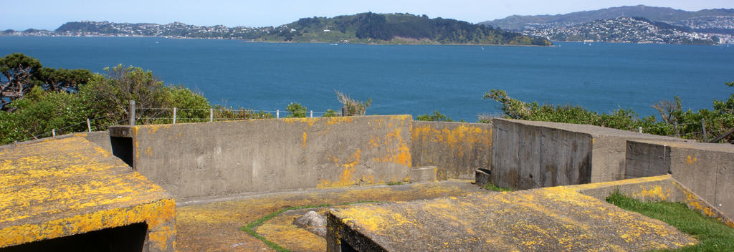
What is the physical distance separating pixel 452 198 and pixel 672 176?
4151 millimetres

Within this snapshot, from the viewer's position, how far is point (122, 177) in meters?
5.64

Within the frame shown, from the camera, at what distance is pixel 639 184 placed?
301 inches

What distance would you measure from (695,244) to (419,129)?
9.39m

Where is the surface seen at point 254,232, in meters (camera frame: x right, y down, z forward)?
(-1.70, 1.60, 8.88)

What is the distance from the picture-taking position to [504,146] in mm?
12188

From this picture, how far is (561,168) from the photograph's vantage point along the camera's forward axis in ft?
33.6

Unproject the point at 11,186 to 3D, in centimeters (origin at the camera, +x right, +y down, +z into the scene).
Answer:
(-321, 55, 532)

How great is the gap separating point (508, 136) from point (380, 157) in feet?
9.48

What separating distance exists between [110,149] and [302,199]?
366cm

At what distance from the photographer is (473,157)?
14.3 m

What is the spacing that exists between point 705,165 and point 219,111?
41.7 feet

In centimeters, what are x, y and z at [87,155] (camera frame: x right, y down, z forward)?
(-327, 35, 689)

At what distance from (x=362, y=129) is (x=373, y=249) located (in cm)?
830

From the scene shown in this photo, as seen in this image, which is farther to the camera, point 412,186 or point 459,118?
point 459,118

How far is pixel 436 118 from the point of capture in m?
19.9

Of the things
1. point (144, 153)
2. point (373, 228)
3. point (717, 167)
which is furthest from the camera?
point (144, 153)

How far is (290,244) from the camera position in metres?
8.37

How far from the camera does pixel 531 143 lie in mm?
11195

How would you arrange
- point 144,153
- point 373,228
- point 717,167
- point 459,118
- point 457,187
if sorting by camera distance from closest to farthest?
point 373,228 < point 717,167 < point 144,153 < point 457,187 < point 459,118

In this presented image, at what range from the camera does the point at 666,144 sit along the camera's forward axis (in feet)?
28.3

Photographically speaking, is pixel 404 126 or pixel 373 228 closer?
pixel 373 228

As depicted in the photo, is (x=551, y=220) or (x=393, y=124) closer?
(x=551, y=220)
